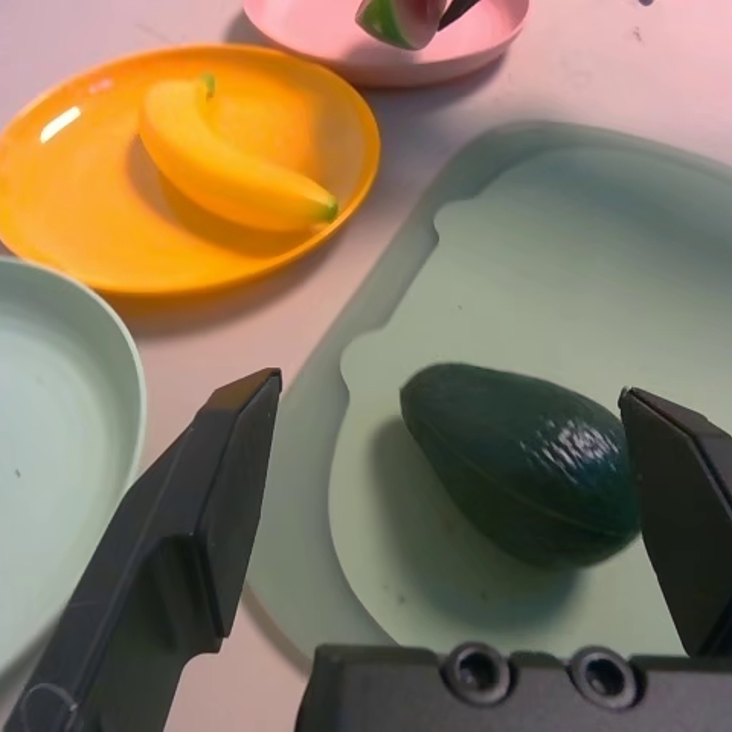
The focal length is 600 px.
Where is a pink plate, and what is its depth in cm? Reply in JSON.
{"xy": [314, 29], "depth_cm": 41.2}
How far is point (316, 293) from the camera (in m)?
0.287
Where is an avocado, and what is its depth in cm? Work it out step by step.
Location: (528, 456)
Edges: (476, 366), (599, 561)
Span in the image = sqrt((599 - 476)^2 + (561 - 366)^2) = 231 px
Real span ≈ 7.2 cm
Depth = focal length * real span / span in the image = 600 * 7.2 / 231 = 18.7 cm
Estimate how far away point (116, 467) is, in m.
0.227
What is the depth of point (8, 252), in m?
0.304
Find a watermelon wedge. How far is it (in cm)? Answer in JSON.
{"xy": [403, 23], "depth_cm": 34.3}
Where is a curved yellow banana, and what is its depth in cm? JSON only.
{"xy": [246, 189], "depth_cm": 29.0}
